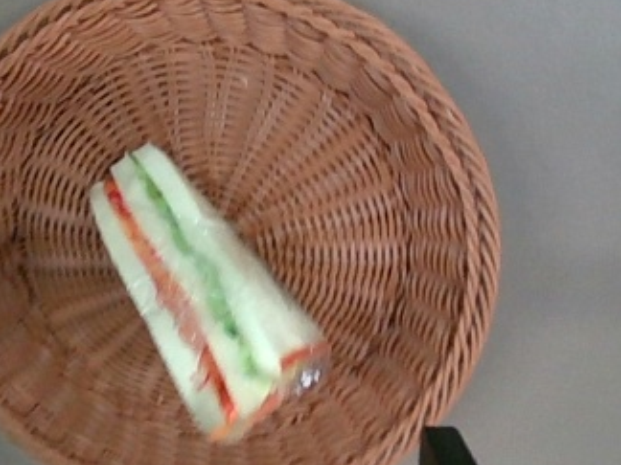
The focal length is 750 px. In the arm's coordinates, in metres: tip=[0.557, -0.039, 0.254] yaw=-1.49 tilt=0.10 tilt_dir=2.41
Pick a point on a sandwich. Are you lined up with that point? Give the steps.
Sandwich: pixel (207, 289)
Where the gripper would land: (268, 193)
Error right in the image ≈ -0.023 m
Error up in the image ≈ -0.028 m
Image right, in the arm's axes = (cos(yaw), sin(yaw)) = (cos(-1.49), sin(-1.49)) = (0.081, -0.997)
Image up, in the arm's axes = (-sin(yaw), cos(yaw)) = (0.997, 0.081)
Move = error right * image right + error up * image up = -0.023 * (0.081, -0.997) + (-0.028) * (0.997, 0.081) = (-0.030, 0.021) m
New position = tip + move = (0.557, -0.039) + (-0.030, 0.021) = (0.527, -0.018) m
Distance to move = sqrt((-0.030)^2 + 0.021^2) = 0.037 m
Lined up (within 0.02 m)? 0.037 >= 0.02, so no
